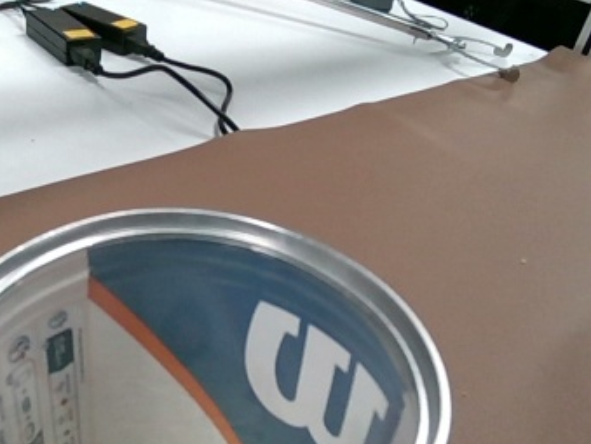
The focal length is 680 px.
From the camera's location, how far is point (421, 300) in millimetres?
471

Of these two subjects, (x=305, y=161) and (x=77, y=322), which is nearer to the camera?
(x=77, y=322)

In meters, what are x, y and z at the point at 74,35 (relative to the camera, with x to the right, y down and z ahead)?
(-0.242, -0.203, 0.733)

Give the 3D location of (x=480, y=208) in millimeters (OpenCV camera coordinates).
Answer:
(158, -11, 604)

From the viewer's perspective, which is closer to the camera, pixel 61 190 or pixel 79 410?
pixel 79 410

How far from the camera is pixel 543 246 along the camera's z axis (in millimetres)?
569

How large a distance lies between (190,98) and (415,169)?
9.69 inches

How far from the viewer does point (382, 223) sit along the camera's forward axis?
1.799 feet

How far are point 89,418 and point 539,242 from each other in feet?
1.61

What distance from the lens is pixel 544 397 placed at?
414 mm

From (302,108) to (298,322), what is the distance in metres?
0.62

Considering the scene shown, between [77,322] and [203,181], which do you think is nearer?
[77,322]

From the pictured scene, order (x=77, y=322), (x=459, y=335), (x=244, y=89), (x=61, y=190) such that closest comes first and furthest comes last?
(x=77, y=322) < (x=459, y=335) < (x=61, y=190) < (x=244, y=89)

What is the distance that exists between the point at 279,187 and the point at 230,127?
130mm

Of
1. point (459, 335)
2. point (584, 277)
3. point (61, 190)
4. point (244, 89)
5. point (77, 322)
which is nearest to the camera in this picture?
point (77, 322)

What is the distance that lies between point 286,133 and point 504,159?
22.1 centimetres

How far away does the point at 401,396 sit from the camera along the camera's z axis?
121 millimetres

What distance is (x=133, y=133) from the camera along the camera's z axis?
2.060 ft

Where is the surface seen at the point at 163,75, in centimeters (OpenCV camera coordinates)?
(-14.8, -16.2, 75.5)

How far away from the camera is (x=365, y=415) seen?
13.2 centimetres

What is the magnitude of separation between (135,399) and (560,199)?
57.3 cm

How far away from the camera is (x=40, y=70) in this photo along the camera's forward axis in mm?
709

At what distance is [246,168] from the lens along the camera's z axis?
58.1cm
